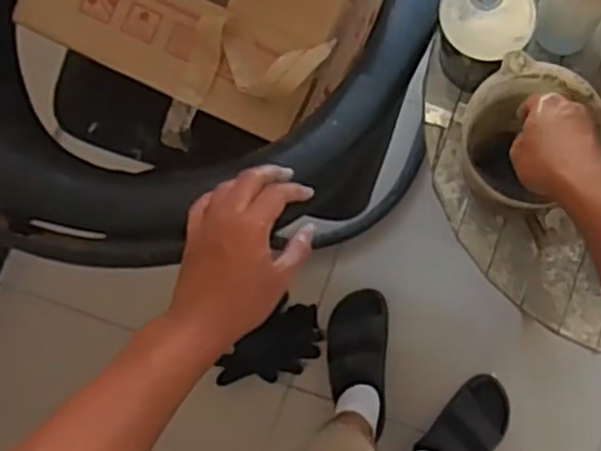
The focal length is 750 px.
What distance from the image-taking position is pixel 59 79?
3.850 feet

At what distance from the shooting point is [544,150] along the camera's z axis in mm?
541

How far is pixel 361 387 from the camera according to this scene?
1.38 m

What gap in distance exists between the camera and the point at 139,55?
3.078 feet

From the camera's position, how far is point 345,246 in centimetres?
151.3

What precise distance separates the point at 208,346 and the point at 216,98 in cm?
42.2

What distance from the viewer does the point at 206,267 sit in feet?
1.98

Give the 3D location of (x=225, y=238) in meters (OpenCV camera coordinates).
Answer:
(-0.054, 0.009, 0.608)

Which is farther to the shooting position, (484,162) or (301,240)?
(484,162)

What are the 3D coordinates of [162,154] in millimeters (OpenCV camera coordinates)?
(-190, -105, 1149)

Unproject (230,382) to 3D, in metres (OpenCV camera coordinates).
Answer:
(-0.121, 0.295, 1.492)

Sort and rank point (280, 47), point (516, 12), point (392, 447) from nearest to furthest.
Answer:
point (516, 12)
point (280, 47)
point (392, 447)

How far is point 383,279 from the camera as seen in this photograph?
4.928 feet

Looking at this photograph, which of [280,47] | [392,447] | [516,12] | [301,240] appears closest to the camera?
[301,240]

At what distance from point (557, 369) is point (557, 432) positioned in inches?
4.85

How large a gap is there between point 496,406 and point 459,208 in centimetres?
66.9

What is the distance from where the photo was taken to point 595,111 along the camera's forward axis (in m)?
0.64

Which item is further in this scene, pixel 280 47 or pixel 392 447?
pixel 392 447

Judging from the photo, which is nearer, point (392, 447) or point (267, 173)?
point (267, 173)

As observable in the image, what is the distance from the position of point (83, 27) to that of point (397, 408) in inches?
36.67

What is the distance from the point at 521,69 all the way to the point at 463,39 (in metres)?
0.10

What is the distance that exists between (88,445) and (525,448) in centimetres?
114.8

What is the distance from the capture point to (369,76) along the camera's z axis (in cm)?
84.4
